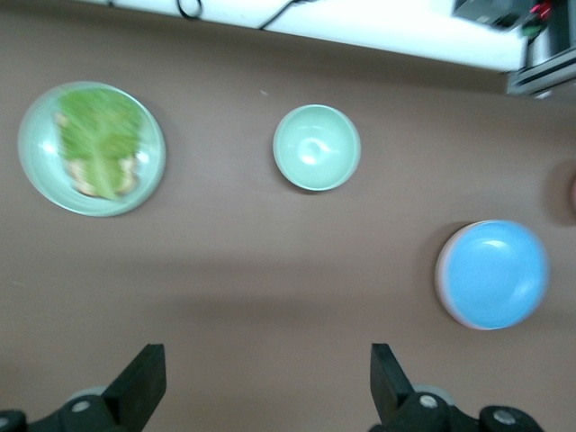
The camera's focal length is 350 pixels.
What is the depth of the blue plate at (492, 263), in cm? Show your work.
True size ≈ 20.2 cm
Opposite edges: (492, 220), (492, 328)
Size in the image = 328 − 220 = 108 px
Depth = focal length × true size ÷ size in the image = 350 × 20.2 ÷ 108 = 65.5 cm
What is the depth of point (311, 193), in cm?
60.7
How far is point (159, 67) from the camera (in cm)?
56.0
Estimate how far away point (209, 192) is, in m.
0.581
